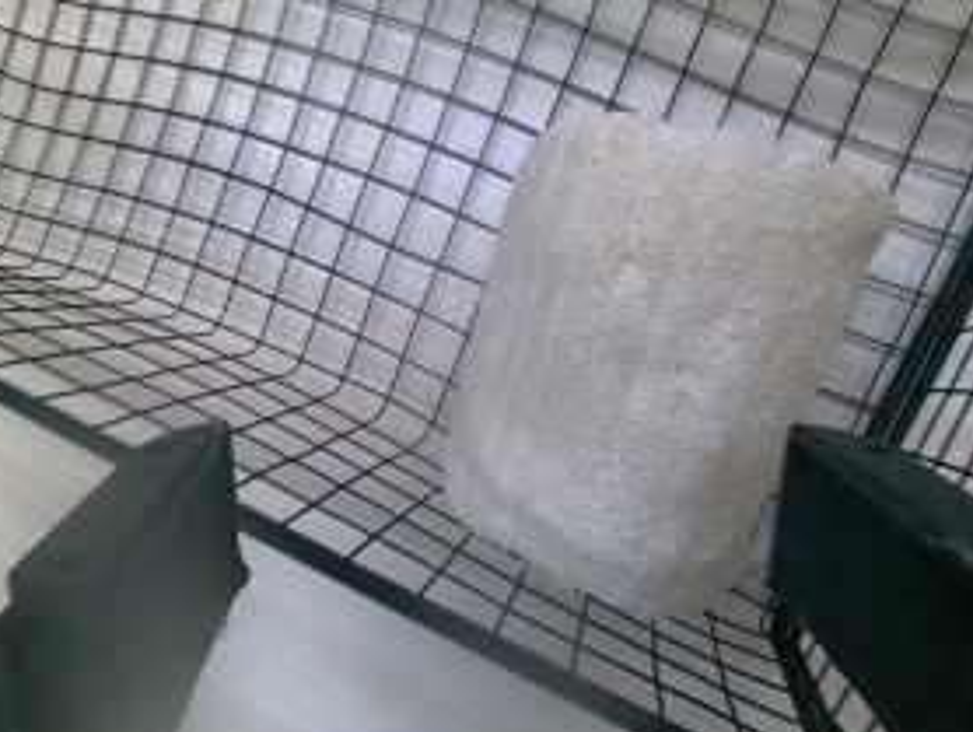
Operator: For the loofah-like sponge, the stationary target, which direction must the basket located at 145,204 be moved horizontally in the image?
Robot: right
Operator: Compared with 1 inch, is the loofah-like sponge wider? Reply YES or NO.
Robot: YES
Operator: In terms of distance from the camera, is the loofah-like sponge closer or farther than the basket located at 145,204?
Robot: closer
